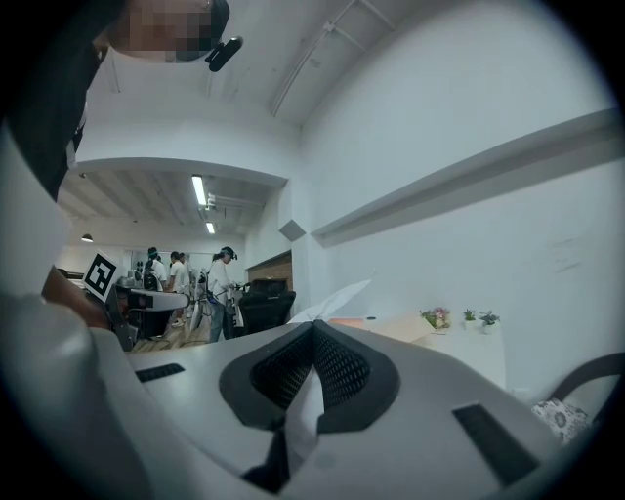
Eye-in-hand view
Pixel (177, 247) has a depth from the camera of 442.9 cm.
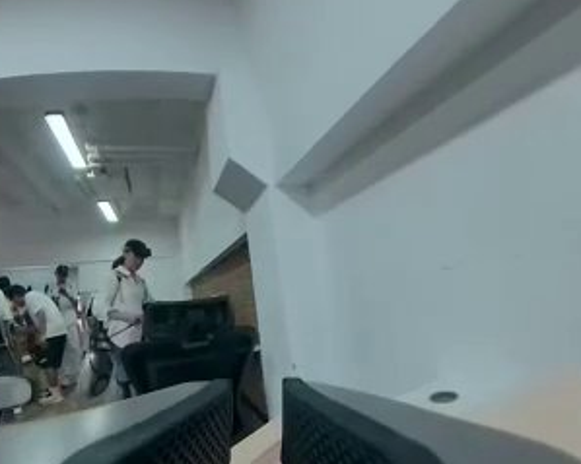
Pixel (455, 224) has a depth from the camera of 65.8 cm.
